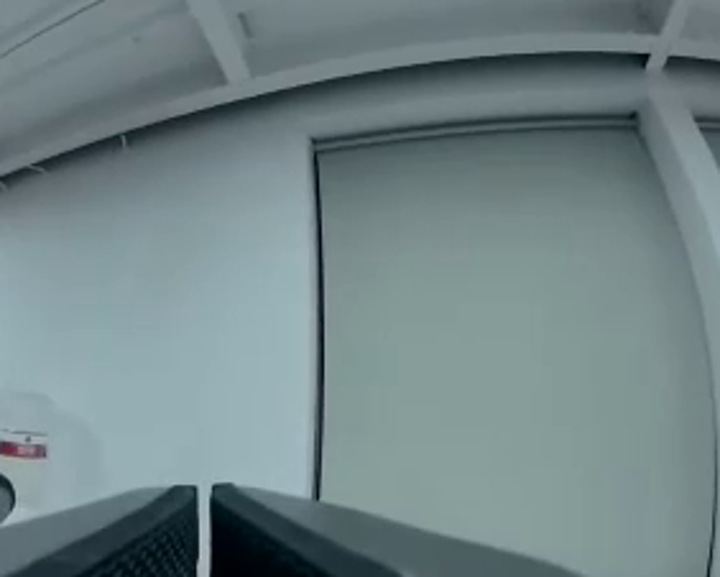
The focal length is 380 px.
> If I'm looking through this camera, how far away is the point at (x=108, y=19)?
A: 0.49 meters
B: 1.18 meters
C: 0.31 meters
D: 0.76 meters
B
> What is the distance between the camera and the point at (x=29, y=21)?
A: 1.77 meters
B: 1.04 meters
B
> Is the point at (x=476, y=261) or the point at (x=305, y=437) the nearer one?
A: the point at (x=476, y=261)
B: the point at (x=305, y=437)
B
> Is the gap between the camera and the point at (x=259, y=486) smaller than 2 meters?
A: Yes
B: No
A
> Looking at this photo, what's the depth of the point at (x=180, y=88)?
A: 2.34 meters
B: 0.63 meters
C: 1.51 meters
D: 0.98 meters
C
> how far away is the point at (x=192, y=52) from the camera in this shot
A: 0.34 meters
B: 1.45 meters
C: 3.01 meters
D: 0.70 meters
B
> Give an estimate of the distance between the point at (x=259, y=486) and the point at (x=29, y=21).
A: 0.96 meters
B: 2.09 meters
B
